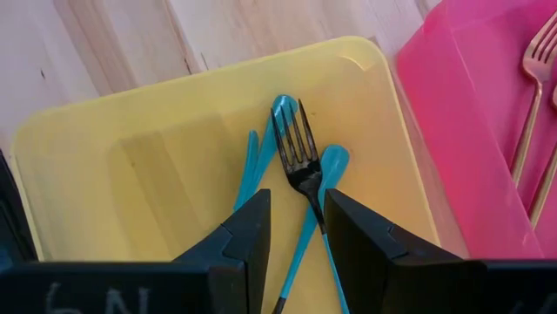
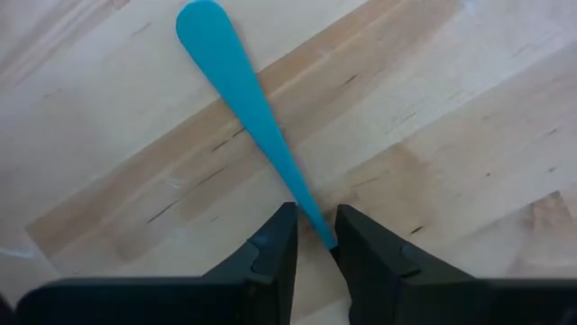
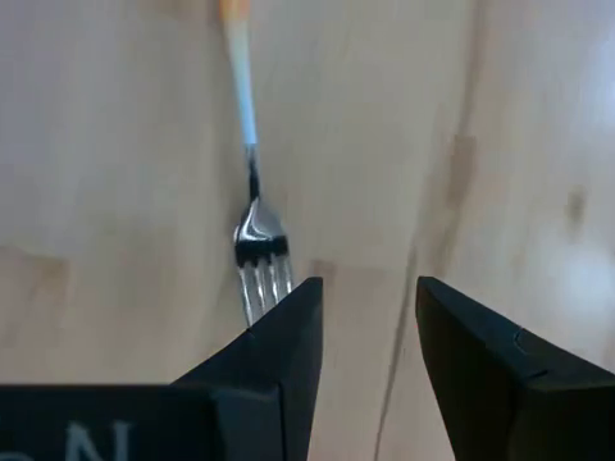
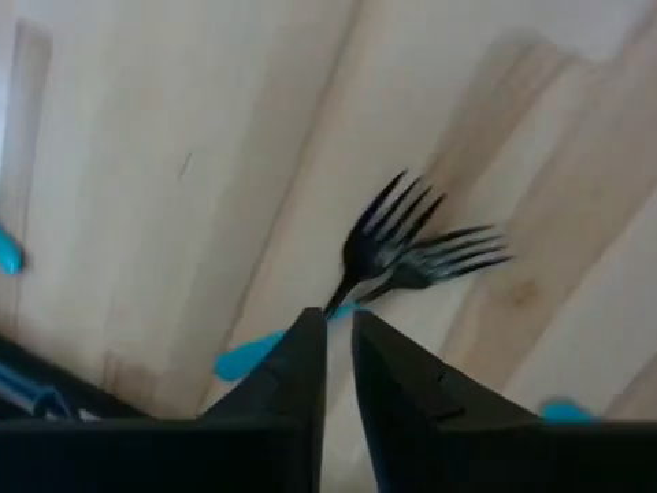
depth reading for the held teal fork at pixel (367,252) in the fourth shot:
0.220 m
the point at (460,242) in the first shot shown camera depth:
0.219 m
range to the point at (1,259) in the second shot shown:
0.112 m
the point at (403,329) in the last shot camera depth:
0.231 m
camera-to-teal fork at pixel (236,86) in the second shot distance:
0.087 m
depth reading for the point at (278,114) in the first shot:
0.205 m
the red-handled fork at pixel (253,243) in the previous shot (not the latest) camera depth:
0.169 m
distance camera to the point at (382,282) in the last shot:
0.224 m
